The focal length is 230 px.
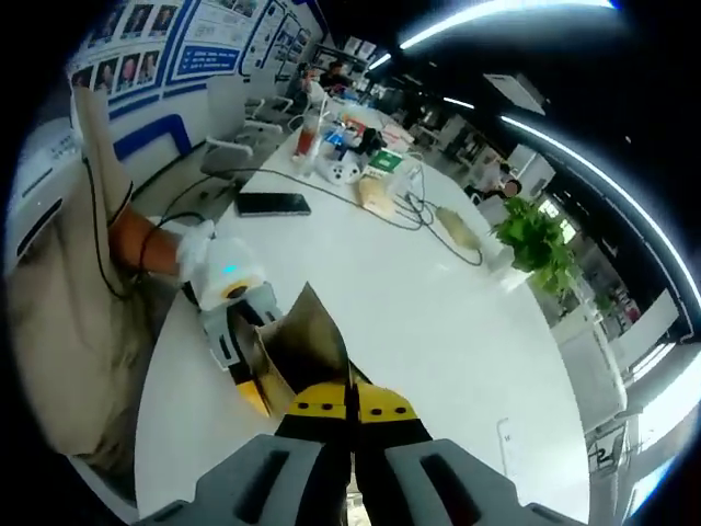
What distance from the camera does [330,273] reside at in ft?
1.34

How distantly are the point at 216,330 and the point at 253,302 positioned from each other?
0.05m

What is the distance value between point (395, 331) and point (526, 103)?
14.190ft

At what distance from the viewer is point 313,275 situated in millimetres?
390

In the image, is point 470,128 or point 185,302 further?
point 470,128

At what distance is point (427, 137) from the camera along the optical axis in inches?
207.95

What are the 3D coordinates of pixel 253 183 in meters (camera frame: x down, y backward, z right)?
(-0.207, -0.488, -0.254)

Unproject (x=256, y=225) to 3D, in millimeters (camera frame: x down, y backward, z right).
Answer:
(-86, -406, -195)

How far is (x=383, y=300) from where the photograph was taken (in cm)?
42.6

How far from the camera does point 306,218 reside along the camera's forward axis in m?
0.49

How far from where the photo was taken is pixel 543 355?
22.82 inches

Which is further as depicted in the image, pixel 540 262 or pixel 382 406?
pixel 540 262

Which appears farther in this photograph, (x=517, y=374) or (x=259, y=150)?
(x=259, y=150)

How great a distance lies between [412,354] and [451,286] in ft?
0.88

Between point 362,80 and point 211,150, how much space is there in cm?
514.8

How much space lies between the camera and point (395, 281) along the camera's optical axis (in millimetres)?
481

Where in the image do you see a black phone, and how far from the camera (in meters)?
[272,203], 0.455 meters

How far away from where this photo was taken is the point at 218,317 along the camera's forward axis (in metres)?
0.21

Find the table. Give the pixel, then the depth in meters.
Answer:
(438, 318), 0.463 meters
